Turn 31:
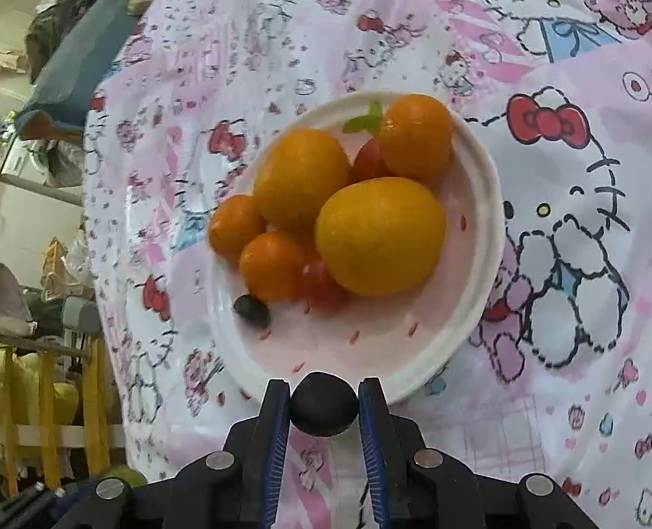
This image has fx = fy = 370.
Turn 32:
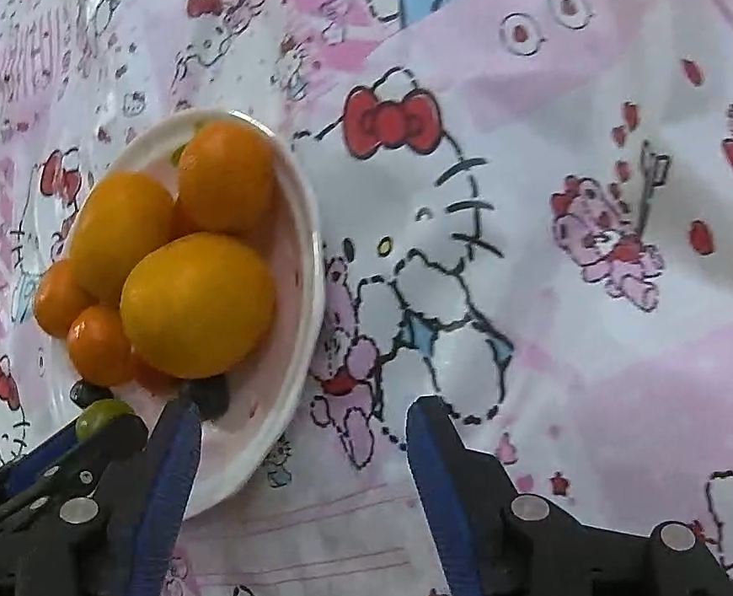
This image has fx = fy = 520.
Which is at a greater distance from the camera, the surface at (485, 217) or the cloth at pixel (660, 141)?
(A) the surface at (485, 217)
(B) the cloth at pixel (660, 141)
(A)
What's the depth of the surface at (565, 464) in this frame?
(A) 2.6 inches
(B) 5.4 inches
(B)
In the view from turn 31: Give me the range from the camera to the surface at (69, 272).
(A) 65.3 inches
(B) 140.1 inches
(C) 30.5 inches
(A)
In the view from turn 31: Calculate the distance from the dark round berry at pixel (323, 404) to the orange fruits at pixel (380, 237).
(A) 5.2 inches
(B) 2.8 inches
(B)
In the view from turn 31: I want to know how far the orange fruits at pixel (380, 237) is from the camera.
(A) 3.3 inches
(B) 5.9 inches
(B)
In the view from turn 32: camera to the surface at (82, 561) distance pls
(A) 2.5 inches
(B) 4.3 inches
(A)
